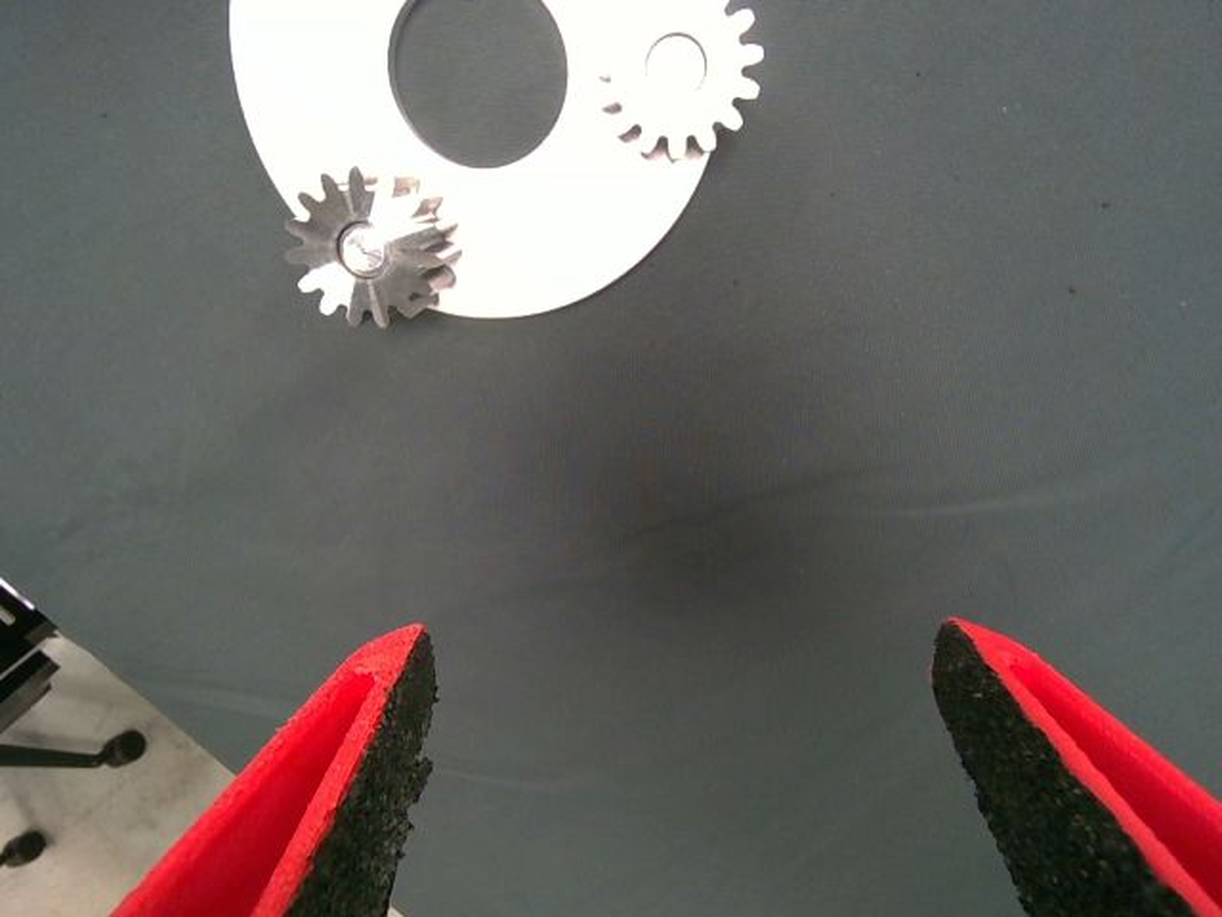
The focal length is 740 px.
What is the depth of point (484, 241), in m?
0.21
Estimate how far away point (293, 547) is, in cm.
26.6
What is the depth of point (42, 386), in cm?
24.3
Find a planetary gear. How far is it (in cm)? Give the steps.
Location: (379, 253)
Edge pixels: (298, 239), (455, 260)
Size in pixels = sqrt((455 - 298)^2 + (260 - 239)^2) = 158 px
Physical size ≈ 4.3 cm
Depth = focal length * physical size / size in pixels = 740 * 4.3 / 158 = 20.1 cm
